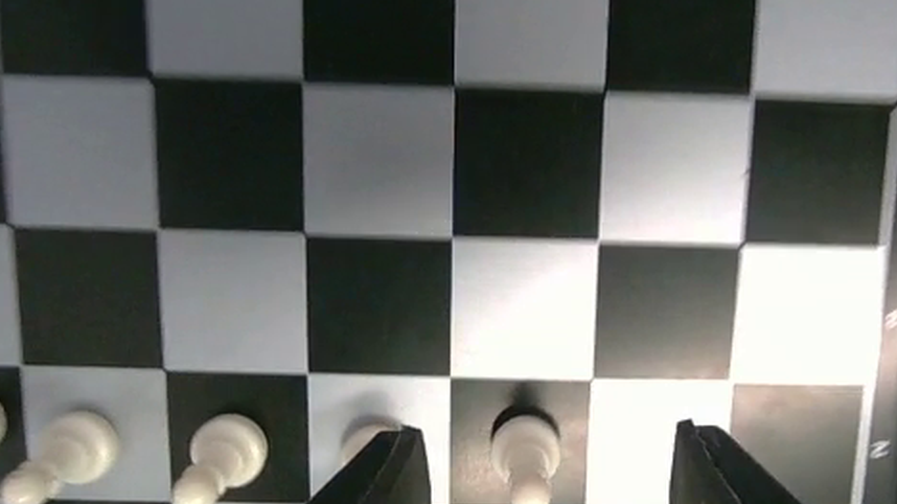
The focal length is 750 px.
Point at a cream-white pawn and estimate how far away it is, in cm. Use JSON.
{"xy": [227, 449], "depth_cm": 16.0}
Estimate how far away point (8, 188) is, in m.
0.16
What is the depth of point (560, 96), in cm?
15.8
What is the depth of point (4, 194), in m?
0.16
